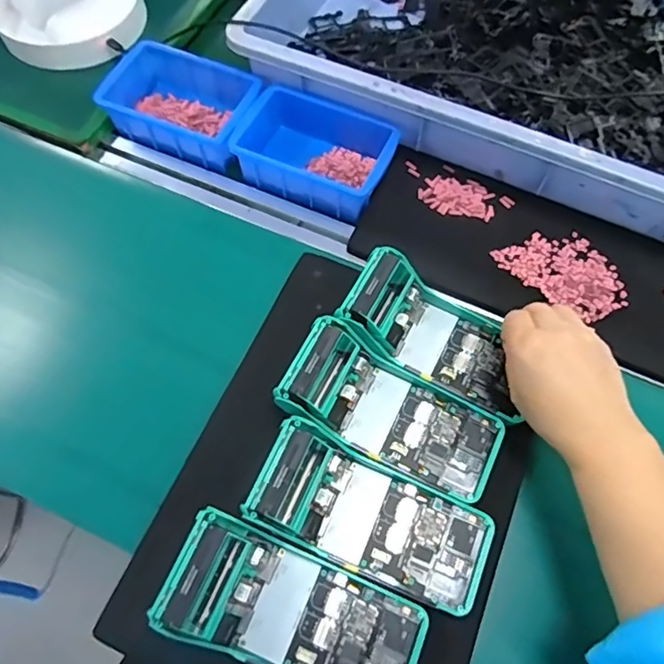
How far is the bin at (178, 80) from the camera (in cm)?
58.1
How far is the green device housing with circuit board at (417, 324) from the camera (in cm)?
44.6
